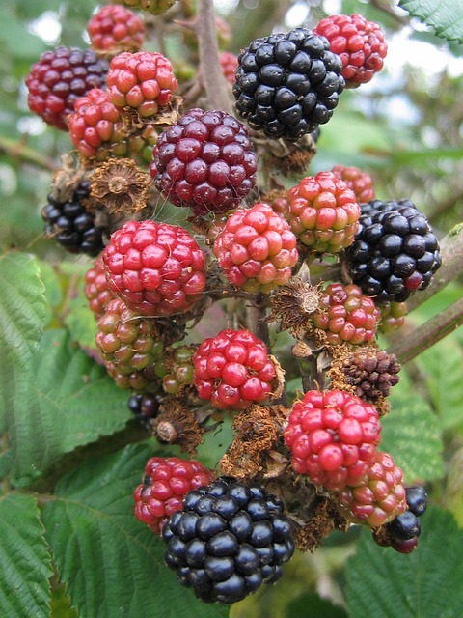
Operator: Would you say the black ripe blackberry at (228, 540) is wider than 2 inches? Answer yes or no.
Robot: No.
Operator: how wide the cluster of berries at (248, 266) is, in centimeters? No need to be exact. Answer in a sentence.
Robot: Side to side, the width of the cluster of berries at (248, 266) is about 6 centimeters.
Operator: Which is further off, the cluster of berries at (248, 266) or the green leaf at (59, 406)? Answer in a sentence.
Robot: Comparing the green leaf at (59, 406) and the cluster of berries at (248, 266), the more distant object is the green leaf.
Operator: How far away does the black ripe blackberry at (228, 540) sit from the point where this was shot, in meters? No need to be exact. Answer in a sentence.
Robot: The camera is separated from the black ripe blackberry at (228, 540) by 0.13 meters.
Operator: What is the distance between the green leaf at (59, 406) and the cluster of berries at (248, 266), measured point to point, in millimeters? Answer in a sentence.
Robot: Between the green leaf at (59, 406) and the cluster of berries at (248, 266), the distance is 63 millimeters.
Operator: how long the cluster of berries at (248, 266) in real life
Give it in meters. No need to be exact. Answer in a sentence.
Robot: Physically, the cluster of berries at (248, 266) is about 0.09 meters in length.
